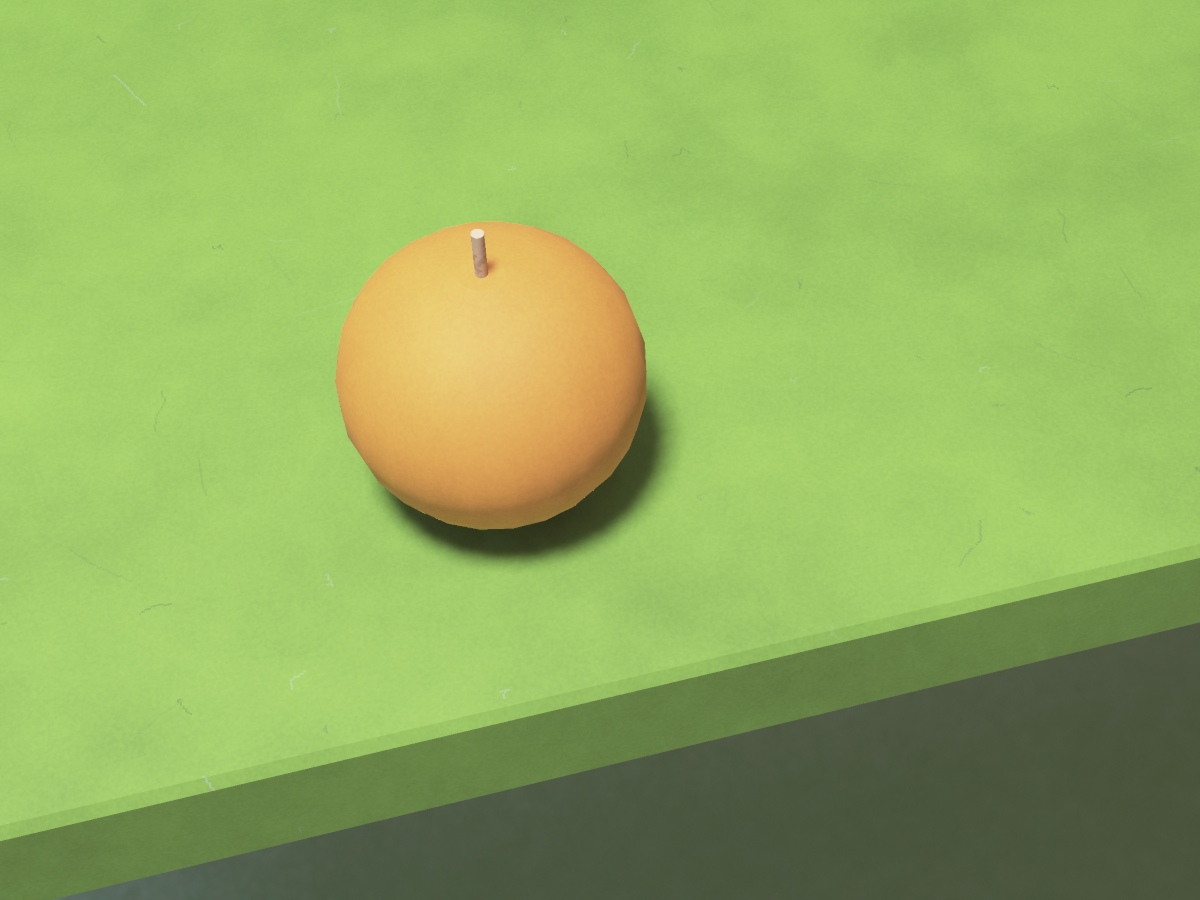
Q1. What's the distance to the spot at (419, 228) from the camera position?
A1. about 41.3cm

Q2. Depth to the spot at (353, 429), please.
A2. about 33.3cm

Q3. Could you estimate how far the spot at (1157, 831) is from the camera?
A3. about 99.2cm

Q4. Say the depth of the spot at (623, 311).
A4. about 33.4cm

